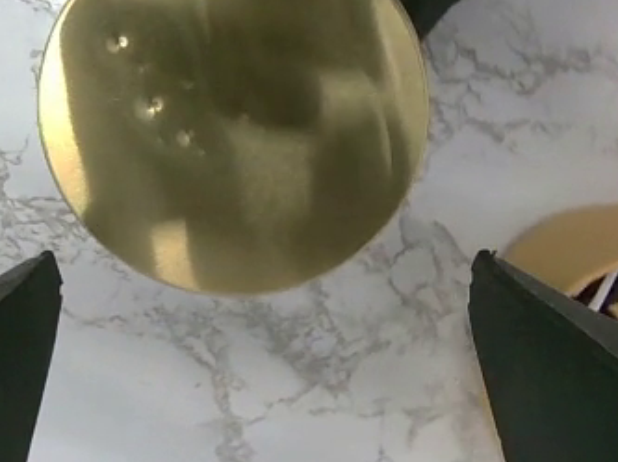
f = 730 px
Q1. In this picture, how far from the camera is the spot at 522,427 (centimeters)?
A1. 12.6 cm

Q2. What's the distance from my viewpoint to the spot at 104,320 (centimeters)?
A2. 24.1 cm

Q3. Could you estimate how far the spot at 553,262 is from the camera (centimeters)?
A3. 21.1 cm

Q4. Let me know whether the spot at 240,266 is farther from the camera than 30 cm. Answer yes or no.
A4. no

